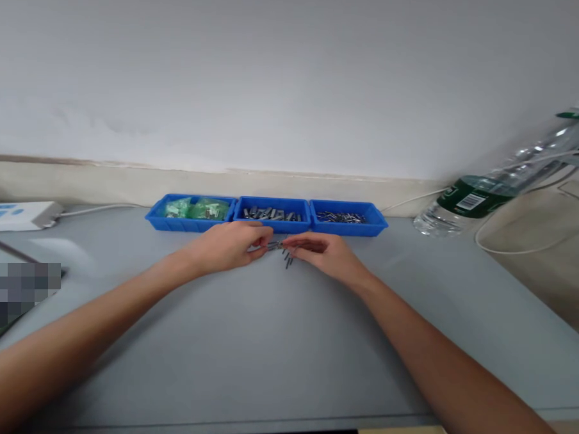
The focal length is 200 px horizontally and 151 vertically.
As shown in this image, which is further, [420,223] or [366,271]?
[420,223]

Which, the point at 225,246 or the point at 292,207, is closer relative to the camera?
the point at 225,246

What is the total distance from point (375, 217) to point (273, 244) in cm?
23.4

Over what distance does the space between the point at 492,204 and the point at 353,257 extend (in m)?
0.286

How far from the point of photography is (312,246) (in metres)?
0.357

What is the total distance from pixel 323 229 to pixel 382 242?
0.145 m

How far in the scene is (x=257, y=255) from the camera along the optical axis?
0.299 m

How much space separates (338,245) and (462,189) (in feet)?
0.921

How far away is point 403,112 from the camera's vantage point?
0.964m

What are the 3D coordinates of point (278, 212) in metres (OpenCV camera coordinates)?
(-0.024, -0.013, 0.446)

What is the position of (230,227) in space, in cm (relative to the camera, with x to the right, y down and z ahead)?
(-8.0, 1.9, 26.9)

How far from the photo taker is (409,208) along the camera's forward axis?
488mm

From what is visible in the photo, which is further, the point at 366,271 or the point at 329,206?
the point at 329,206

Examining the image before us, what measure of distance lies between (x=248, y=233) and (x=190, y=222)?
0.171 metres

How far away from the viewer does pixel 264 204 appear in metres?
0.438

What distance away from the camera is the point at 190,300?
0.921ft

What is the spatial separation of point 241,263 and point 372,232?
281 mm

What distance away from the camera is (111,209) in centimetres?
41.8

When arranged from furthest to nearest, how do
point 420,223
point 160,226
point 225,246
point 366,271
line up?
1. point 420,223
2. point 160,226
3. point 366,271
4. point 225,246

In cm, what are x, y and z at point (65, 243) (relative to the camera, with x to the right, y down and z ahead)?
(-47.4, 7.4, 40.6)

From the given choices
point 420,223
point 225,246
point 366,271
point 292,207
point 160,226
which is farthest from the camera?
point 420,223

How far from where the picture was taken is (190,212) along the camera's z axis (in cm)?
37.2

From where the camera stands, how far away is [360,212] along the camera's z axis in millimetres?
476
